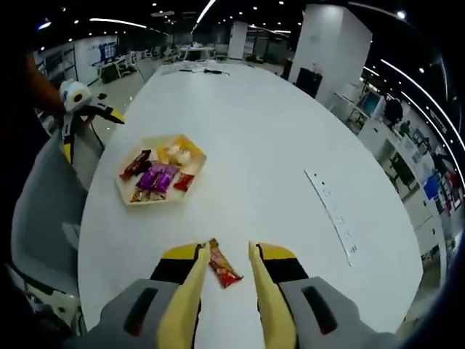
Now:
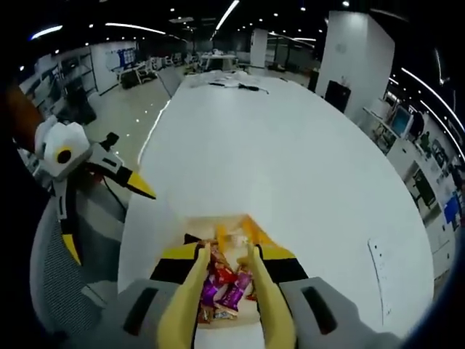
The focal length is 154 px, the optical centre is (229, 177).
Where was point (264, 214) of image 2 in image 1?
[198, 140]
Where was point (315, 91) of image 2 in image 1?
[288, 78]
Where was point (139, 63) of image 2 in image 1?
[119, 57]
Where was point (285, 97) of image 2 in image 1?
[245, 78]
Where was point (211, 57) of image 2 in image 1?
[189, 49]
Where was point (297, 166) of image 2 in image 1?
[234, 117]
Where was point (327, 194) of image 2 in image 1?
[258, 133]
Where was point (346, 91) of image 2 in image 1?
[317, 78]
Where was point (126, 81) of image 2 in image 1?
[106, 76]
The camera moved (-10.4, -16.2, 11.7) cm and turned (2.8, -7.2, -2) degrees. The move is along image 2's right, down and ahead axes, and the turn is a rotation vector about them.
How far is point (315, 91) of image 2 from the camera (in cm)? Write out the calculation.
In image 1: (288, 78)
Lens distortion: too large to triangulate
Depth by eye ≈ 244.4 cm
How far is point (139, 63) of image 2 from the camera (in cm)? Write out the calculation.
In image 1: (119, 57)
Lens distortion: too large to triangulate
Depth by eye ≈ 361.0 cm
